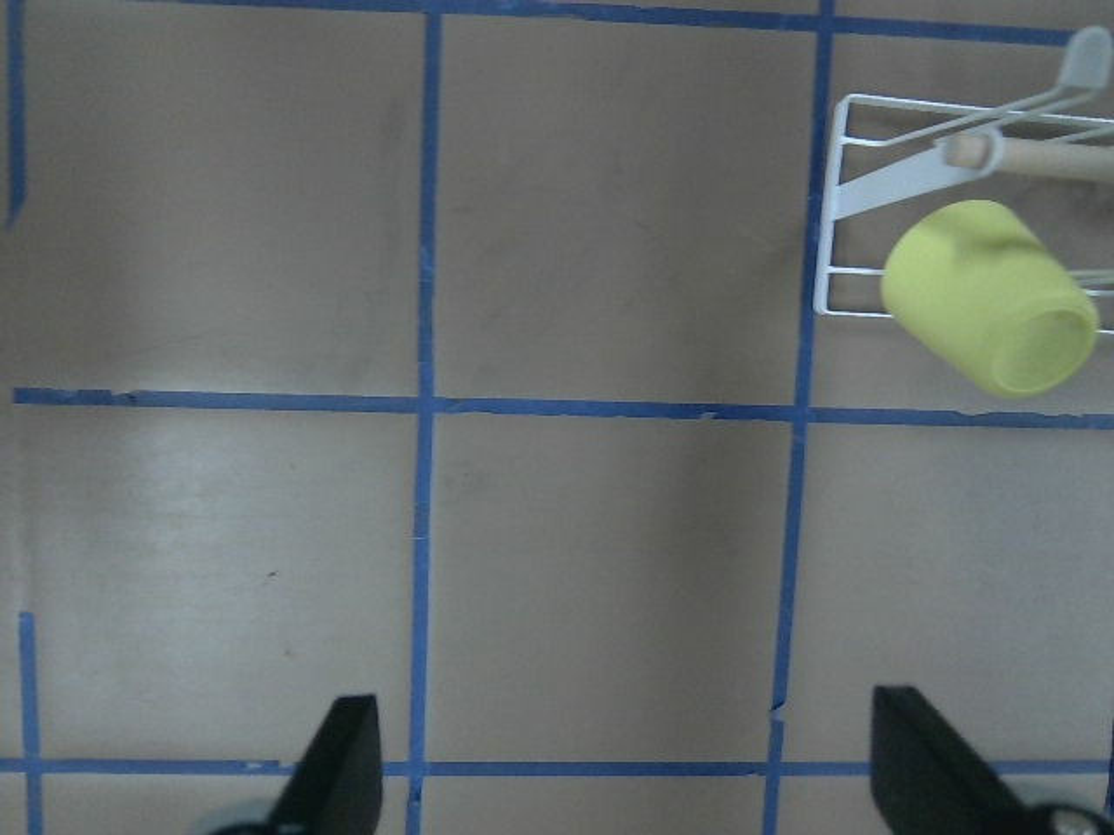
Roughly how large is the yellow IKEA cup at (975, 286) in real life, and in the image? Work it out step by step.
Actual size ≈ 10.2 cm
Edges: (914, 225), (1066, 378)
Size in pixels = √((1066 − 914)² + (378 − 225)²) = 216 px
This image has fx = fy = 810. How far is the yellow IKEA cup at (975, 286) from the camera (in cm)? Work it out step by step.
Distance from the camera = focal length × actual size ÷ size in pixels = 810 × 10.2 ÷ 216 = 38.2 cm
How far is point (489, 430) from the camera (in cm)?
50.7
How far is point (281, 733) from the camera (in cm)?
52.3
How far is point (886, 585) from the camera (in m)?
0.531
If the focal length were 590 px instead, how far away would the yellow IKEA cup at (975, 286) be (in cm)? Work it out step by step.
Distance from the camera = focal length × actual size ÷ size in pixels = 590 × 10.2 ÷ 216 = 27.9 cm
